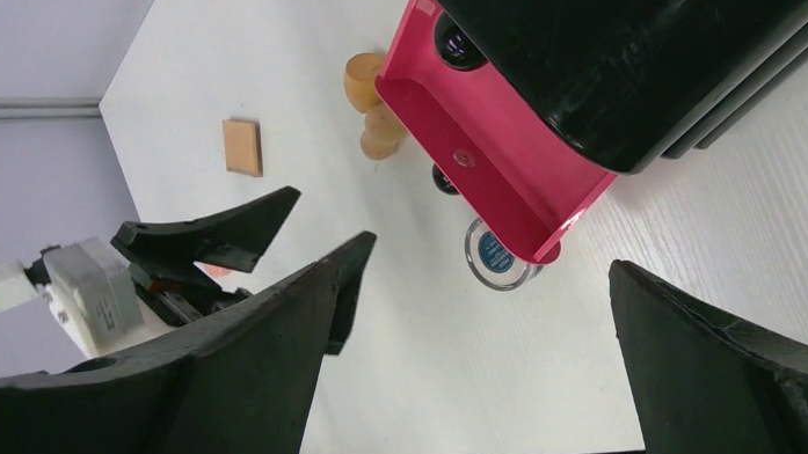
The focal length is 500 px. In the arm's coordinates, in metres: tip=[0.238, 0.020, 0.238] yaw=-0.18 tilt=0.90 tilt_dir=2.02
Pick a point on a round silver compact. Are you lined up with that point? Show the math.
Round silver compact: at (502, 270)
Spot straight below the gripper: (679, 182)
Offset right in the picture ≈ -0.123 m
Offset up in the picture ≈ -0.077 m
Picture right, in the arm's axes = (cos(yaw), sin(yaw)) = (cos(-0.18), sin(-0.18)) = (0.984, -0.179)
Picture up, in the arm's axes = (-sin(yaw), cos(yaw)) = (0.179, 0.984)
Move = offset right · picture right + offset up · picture up = -0.123 · (0.984, -0.179) + (-0.077) · (0.179, 0.984) = (-0.135, -0.054) m
Goal = tip + move = (0.238, 0.020) + (-0.135, -0.054) = (0.103, -0.034) m
Length of the move = √((-0.135)² + (-0.054)²) = 0.145 m
Lined up (within 0.02 m)? 0.145 ≥ 0.02, so no
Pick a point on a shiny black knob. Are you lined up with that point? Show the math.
Shiny black knob: at (460, 56)
Spot straight below the gripper: (679, 182)
Offset right in the picture ≈ -0.058 m
Offset up in the picture ≈ 0.071 m
Picture right, in the arm's axes = (cos(yaw), sin(yaw)) = (cos(-0.18), sin(-0.18)) = (0.984, -0.179)
Picture up, in the arm's axes = (-sin(yaw), cos(yaw)) = (0.179, 0.984)
Move = offset right · picture right + offset up · picture up = -0.058 · (0.984, -0.179) + 0.071 · (0.179, 0.984) = (-0.044, 0.080) m
Goal = tip + move = (0.238, 0.020) + (-0.044, 0.080) = (0.194, 0.100) m
Length of the move = √((-0.044)² + 0.080²) = 0.091 m
Lined up (within 0.02 m)? 0.091 ≥ 0.02, so no
